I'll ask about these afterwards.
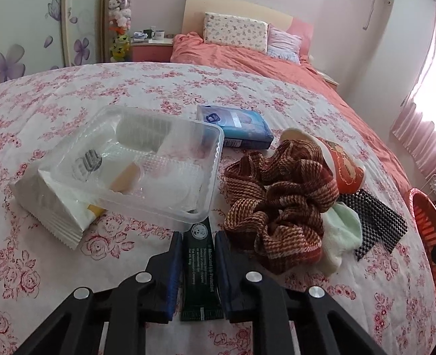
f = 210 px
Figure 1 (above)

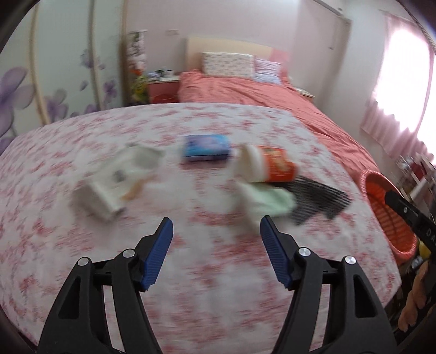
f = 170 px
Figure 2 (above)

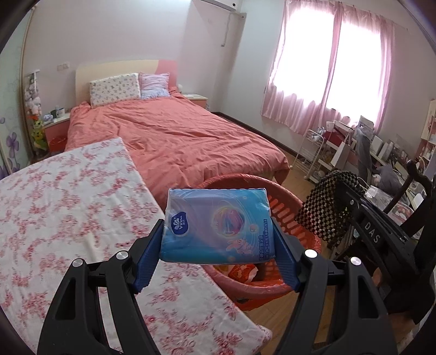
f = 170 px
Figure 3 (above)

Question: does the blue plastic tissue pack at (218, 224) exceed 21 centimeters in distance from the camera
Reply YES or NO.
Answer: NO

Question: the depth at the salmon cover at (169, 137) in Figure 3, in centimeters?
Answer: Roughly 108.2 centimeters

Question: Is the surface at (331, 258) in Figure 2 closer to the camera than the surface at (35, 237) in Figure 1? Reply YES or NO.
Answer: NO

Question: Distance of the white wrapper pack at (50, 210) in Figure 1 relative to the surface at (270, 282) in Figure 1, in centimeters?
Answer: Roughly 12.4 centimeters

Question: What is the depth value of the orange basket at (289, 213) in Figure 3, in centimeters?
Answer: Roughly 37.8 centimeters

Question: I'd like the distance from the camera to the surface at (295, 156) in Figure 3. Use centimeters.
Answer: Roughly 230.4 centimeters

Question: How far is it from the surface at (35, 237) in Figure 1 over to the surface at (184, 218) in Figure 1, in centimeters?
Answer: Roughly 11.0 centimeters

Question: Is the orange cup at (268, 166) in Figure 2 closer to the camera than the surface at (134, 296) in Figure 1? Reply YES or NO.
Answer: NO

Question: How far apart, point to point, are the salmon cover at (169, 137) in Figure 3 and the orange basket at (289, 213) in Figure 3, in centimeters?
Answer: Roughly 93.6 centimeters

